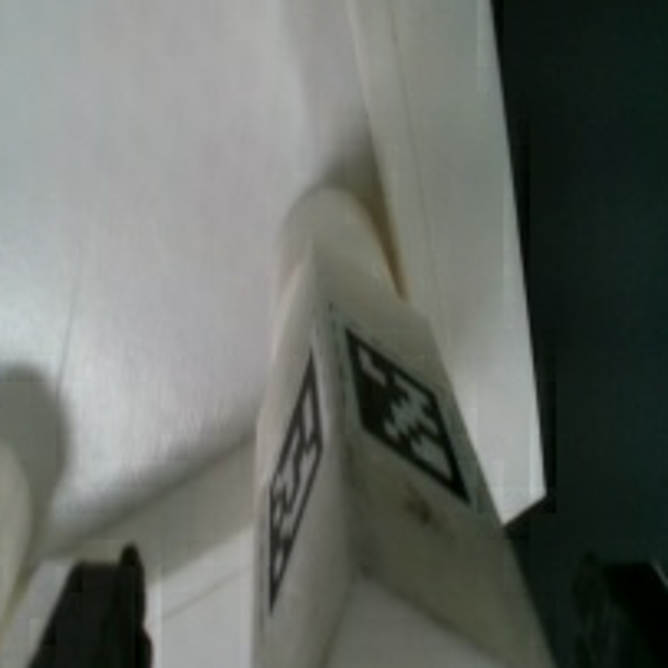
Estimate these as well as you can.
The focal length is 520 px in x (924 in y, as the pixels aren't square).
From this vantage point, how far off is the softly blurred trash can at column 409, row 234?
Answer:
not in the image
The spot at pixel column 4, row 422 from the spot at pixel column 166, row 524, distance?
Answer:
4.9 cm
